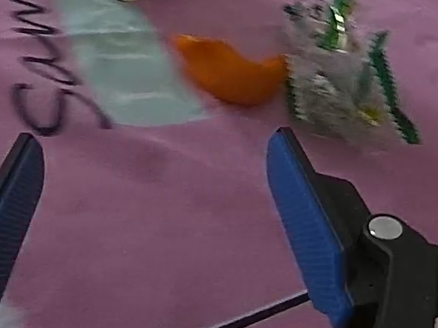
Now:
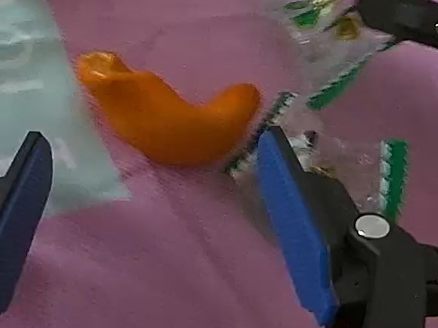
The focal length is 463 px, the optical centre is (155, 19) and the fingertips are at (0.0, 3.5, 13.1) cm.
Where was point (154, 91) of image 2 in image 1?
[226, 52]
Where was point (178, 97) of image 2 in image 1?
[241, 57]
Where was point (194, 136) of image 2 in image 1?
[252, 81]
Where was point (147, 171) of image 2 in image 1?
[219, 107]
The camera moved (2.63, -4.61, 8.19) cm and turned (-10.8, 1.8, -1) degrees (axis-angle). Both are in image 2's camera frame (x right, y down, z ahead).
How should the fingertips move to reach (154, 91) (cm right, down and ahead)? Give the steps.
Match in image 1: (226, 52)
Lens distortion: small
Without the rotation = (226, 52) rotated by (10.8, -1.8, 1) degrees = (212, -34)
Disparity in y = -34 - 91 = -125 px
Pixels from centre = -34 - 19 = -53 px
Depth = (focal length * move down - pixels from centre * move ahead) / disparity = (463 * (-4.61) - (-53) * 8.19) / (-125) = (-2134.43 - (-434.07)) / (-125) = -1700.36 / (-125) = 13.6 cm
Right of the camera = (x - centre x) * depth / focal length = (154 - 155) * 13.6 / 463 = 0.0 cm
Down from the camera = (y - centre y) * depth / focal length = (91 - 19) * 13.6 / 463 = 2.1 cm
Offset = (right, down, depth) - fingertips = (0.0, 2.1, 13.6) - (0.0, 3.5, 13.1) = (0.0, -1.4, 0.5) cm
Between the fingers? maybe
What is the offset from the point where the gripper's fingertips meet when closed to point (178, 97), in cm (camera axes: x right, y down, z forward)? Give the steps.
Match in image 1: (241, 57)
Lens distortion: small
Without the rotation = (241, 57) rotated by (10.8, -1.8, 1) degrees = (226, -29)
Disparity in y = -29 - 97 = -126 px
Pixels from centre = -29 - 19 = -48 px
Depth = (focal length * move down - pixels from centre * move ahead) / disparity = (463 * (-4.61) - (-48) * 8.19) / (-126) = (-2134.43 - (-393.12)) / (-126) = -1741.31 / (-126) = 13.8 cm
Right of the camera = (x - centre x) * depth / focal length = (178 - 155) * 13.8 / 463 = 0.7 cm
Down from the camera = (y - centre y) * depth / focal length = (97 - 19) * 13.8 / 463 = 2.3 cm
Offset = (right, down, depth) - fingertips = (0.7, 2.3, 13.8) - (0.0, 3.5, 13.1) = (0.7, -1.2, 0.7) cm
Between the fingers? maybe
